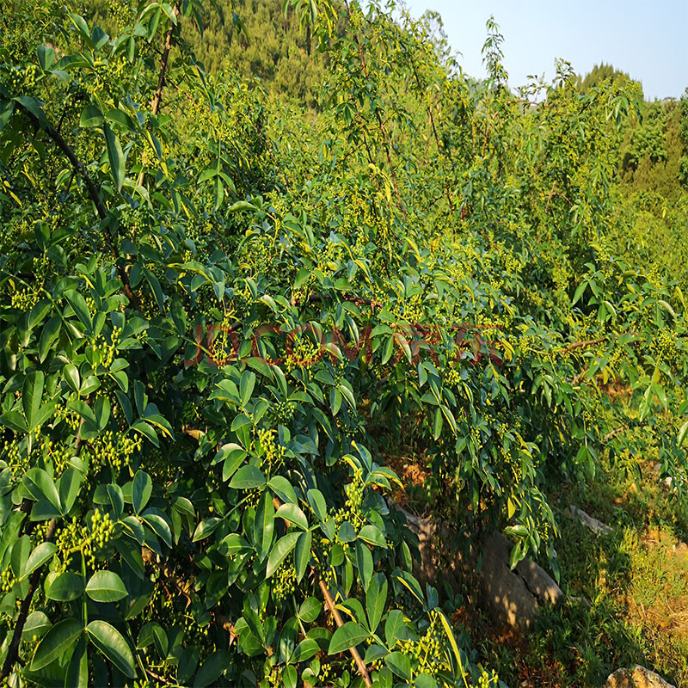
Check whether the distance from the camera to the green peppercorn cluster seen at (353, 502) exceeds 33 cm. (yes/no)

yes

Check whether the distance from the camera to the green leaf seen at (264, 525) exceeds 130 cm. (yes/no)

no

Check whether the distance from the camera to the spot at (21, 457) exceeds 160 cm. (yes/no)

no

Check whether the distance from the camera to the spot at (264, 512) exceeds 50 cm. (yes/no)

yes

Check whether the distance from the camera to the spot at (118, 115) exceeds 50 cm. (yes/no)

yes

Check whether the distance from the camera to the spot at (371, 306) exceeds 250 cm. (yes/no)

no

